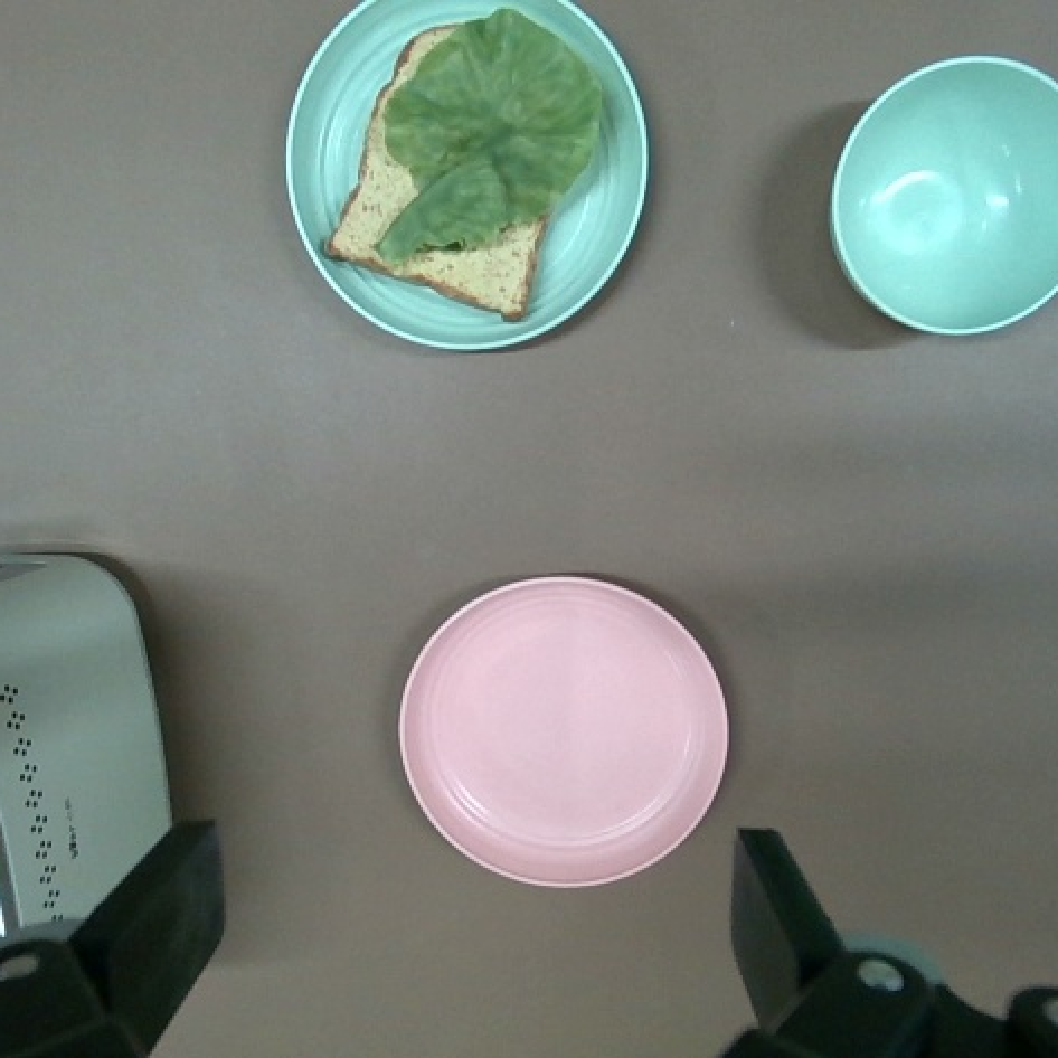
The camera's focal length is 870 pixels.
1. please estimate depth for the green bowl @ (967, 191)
475 mm
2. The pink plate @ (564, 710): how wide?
199 mm
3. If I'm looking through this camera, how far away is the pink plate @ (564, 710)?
543 mm
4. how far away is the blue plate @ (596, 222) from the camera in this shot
488 mm
